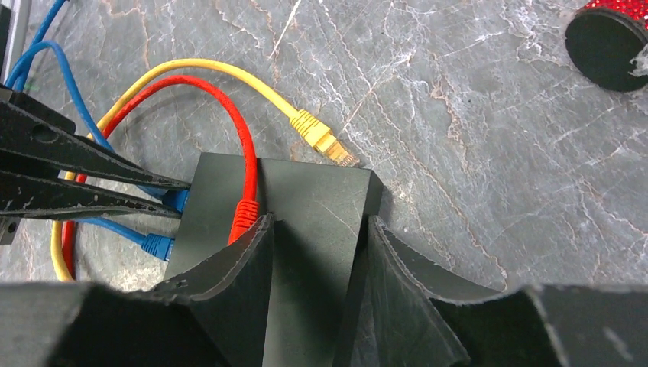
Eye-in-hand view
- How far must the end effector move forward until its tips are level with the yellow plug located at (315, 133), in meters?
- 0.043 m
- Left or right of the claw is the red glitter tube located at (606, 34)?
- Right
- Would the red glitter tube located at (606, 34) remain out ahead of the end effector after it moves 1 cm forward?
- Yes
